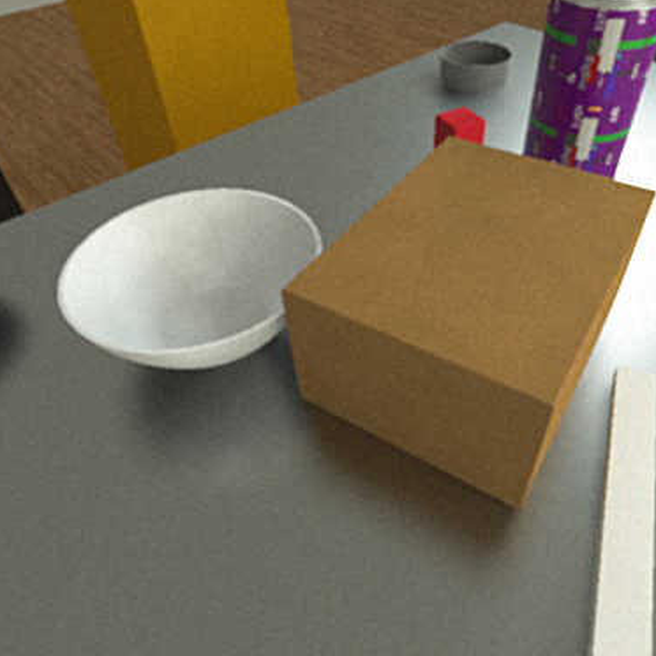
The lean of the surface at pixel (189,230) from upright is 34 deg.
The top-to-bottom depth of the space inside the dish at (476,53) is 0.8 in.
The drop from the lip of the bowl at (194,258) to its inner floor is 1.7 in.
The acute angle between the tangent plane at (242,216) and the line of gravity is 29 deg.
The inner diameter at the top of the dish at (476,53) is 2.5 in.
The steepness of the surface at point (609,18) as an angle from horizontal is 90 deg.
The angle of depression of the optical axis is 45 deg.
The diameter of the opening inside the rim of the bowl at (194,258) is 4.6 in.
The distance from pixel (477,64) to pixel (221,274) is 14.5 in.
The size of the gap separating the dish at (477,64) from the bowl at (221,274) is 10.9 in.
